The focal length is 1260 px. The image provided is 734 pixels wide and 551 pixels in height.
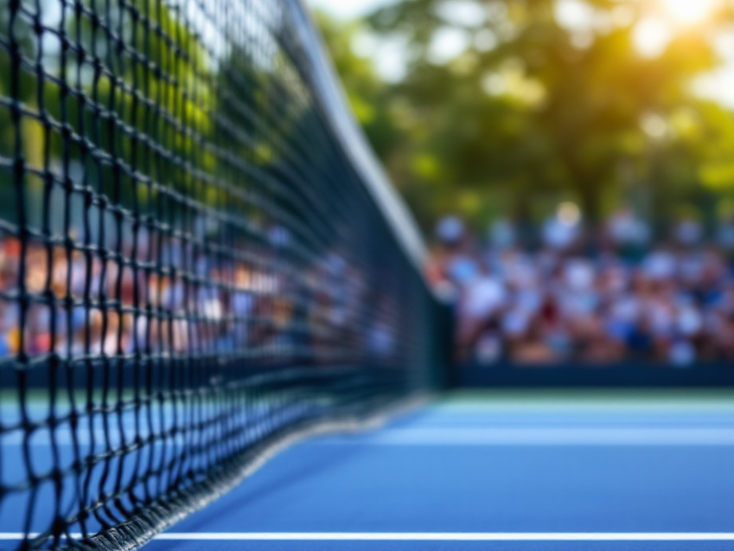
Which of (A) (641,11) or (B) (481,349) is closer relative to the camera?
(B) (481,349)

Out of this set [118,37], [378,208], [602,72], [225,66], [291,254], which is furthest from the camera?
[602,72]

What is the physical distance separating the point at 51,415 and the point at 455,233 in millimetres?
14572

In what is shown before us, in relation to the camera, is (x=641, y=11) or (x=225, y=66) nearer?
(x=225, y=66)

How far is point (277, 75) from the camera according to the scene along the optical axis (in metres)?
4.95

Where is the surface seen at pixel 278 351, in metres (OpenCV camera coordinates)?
(-0.34, 0.29, 4.87)

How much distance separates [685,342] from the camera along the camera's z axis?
13.3 meters

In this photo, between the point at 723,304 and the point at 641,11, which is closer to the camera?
the point at 723,304

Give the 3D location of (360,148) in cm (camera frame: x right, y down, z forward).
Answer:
(-4, -70, 690)

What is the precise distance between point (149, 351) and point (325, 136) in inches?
129

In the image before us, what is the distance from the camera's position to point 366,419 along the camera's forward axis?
21.5 ft

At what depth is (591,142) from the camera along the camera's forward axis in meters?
29.5

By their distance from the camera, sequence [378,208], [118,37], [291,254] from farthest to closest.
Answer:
[378,208] → [291,254] → [118,37]

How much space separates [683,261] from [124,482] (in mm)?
11429

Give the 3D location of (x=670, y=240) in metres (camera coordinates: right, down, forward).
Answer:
(3.49, -0.41, 14.45)

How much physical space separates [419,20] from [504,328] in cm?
1812

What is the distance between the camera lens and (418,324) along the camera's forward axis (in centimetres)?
1066

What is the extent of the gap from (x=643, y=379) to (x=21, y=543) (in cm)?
1091

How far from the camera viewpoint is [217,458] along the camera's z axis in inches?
142

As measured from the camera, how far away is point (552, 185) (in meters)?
30.2

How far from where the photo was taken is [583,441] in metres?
5.66

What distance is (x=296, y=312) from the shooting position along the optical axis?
5.77 meters

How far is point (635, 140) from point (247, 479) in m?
27.0
